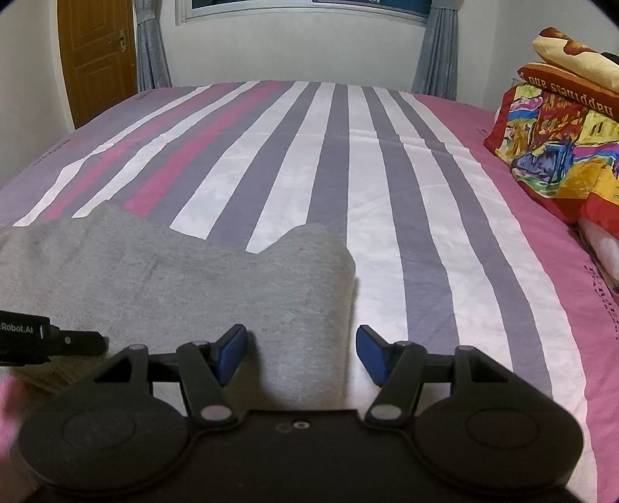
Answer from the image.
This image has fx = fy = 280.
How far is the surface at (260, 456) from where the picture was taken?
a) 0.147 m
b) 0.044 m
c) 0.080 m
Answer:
b
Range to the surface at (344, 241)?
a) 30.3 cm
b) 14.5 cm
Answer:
a
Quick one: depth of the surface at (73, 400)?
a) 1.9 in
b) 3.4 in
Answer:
a
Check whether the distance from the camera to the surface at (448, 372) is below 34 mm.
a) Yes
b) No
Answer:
b
